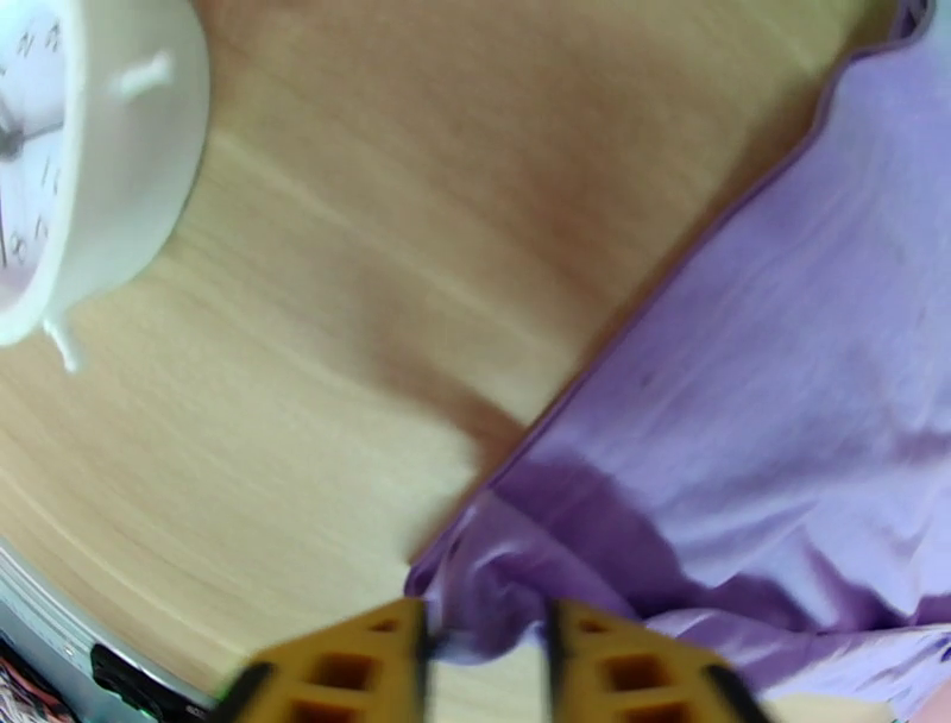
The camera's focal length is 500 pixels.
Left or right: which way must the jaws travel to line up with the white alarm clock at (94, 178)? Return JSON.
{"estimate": "left"}

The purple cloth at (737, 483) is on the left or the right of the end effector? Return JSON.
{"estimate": "right"}

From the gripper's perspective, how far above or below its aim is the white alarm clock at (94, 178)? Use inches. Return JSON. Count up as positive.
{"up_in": 3.4}

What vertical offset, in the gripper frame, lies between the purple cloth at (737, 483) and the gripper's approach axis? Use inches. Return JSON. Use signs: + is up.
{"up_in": 0.2}

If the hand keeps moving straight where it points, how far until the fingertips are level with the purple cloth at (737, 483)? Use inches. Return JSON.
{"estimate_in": 1.3}

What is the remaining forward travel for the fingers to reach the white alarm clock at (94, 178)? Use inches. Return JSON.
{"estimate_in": 0.3}

